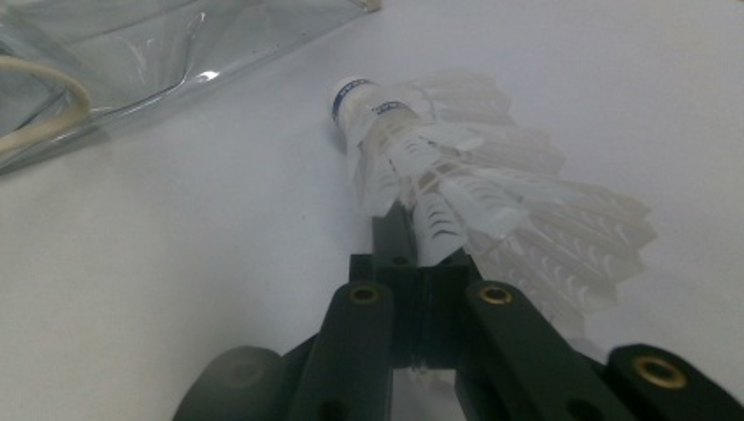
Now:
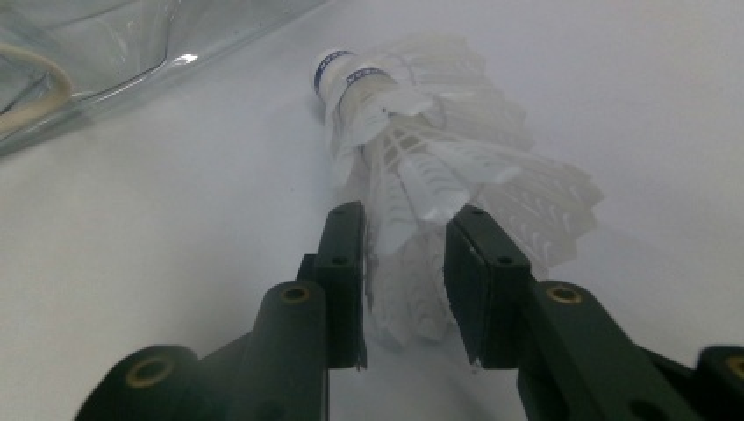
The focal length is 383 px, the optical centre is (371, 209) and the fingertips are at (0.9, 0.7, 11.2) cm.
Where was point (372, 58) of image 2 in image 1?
[396, 90]
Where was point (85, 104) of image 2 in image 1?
[103, 119]
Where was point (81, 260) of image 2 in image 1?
[91, 280]
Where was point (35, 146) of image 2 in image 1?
[53, 160]
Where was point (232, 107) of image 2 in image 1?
[248, 129]
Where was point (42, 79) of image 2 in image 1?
[63, 94]
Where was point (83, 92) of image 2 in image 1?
[101, 107]
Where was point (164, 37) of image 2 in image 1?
[183, 55]
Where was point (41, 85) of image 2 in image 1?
[61, 99]
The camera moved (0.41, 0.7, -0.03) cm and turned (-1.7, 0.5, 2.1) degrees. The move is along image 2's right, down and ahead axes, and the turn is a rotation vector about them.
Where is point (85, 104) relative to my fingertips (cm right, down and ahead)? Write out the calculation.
Match in image 1: (103, 119)
Lens distortion: small, but the point shifts too little to triangulate reliably
Depth by eye ≈ 19.9 cm
Right of the camera ≈ -15.1 cm
Down from the camera ≈ -5.6 cm
From the fingertips = (right, down, depth) − fingertips = (-15.1, -5.6, 19.9) − (0.9, 0.7, 11.2) = (-16.0, -6.3, 8.7) cm
Between the fingers? no
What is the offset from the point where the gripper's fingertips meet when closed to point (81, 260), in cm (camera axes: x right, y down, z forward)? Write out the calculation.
Match in image 1: (91, 280)
Lens distortion: small
Without the rotation = (91, 280) rotated by (1.7, -0.5, -2.1) degrees = (90, 279)
Shift in y = 279 − 260 = 19 px
Pixels from centre = 279 − 209 = 70 px
Depth = (focal length × move down − pixels from centre × move ahead) / shift = (383 × 0.7 − 70 × (-0.03)) / 19 = (268.1 − (-2.1)) / 19 = 270.2 / 19 = 14.2 cm
Right of the camera = (x − centre x) × depth / focal length = (81 − 371) × 14.2 / 383 = -10.8 cm
Down from the camera = (y − centre y) × depth / focal length = (260 − 209) × 14.2 / 383 = 1.9 cm
From the fingertips = (right, down, depth) − fingertips = (-10.8, 1.9, 14.2) − (0.9, 0.7, 11.2) = (-11.7, 1.2, 3.0) cm
Between the fingers? no
